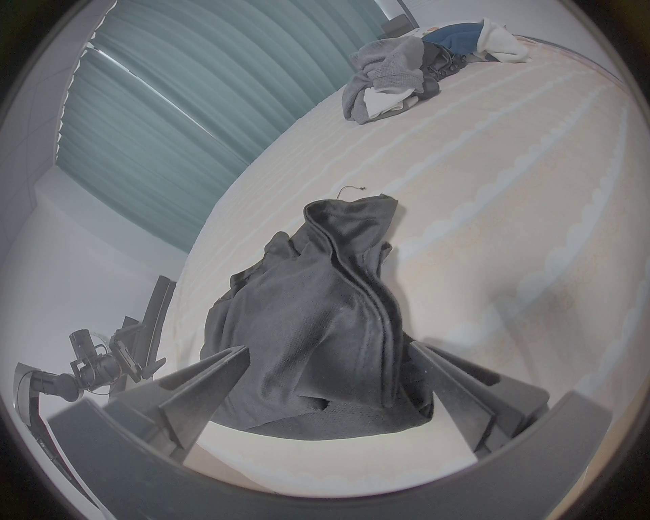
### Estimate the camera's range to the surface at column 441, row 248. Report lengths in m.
0.117 meters

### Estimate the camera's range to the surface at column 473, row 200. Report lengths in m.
0.113 meters

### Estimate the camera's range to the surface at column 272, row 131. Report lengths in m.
1.232 meters

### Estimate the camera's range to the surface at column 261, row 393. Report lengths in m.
0.124 meters

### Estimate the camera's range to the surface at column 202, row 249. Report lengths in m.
0.703 meters

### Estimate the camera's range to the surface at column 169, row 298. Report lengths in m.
1.691 meters

